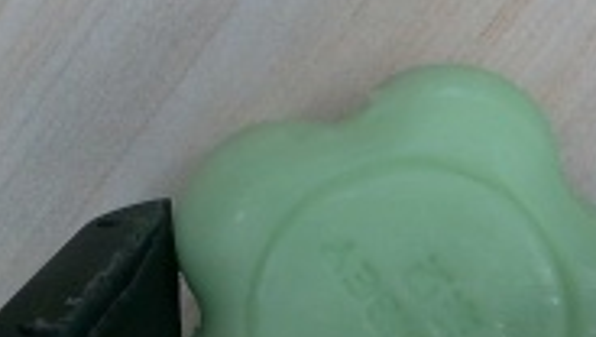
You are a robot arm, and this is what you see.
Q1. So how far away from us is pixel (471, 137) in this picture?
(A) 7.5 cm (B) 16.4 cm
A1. A

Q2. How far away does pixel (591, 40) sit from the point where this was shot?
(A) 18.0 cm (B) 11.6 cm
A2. B

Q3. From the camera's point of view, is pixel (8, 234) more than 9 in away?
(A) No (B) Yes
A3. A

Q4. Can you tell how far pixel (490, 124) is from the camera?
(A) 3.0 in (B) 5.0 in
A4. A

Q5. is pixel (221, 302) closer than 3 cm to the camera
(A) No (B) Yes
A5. A

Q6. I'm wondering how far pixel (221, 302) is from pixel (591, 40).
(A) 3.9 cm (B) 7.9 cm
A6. B

